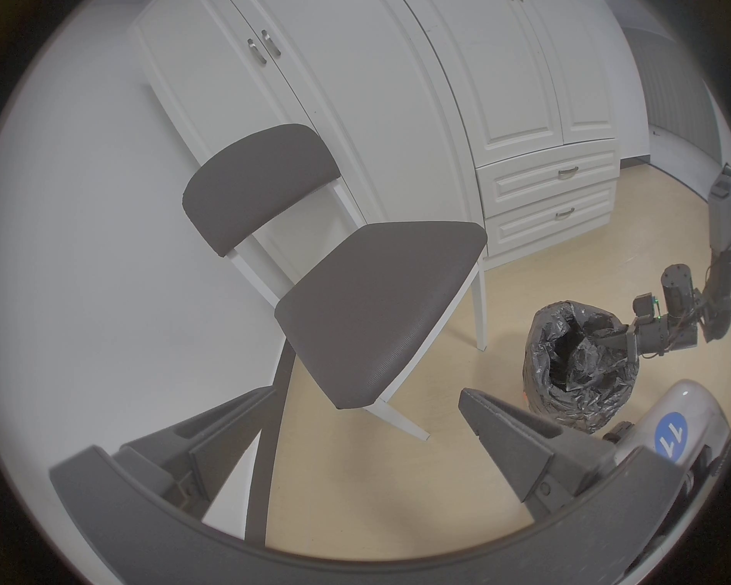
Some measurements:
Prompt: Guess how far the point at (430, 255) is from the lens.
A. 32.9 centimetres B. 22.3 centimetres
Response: A

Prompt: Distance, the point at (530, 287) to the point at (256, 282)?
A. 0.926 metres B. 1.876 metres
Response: A

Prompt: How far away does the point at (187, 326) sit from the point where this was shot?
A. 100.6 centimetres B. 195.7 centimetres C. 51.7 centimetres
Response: C

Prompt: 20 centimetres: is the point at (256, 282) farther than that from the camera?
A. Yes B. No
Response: A

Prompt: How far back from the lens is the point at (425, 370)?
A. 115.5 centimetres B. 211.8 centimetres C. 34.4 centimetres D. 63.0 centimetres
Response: D

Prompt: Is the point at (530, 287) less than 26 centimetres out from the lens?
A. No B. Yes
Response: A

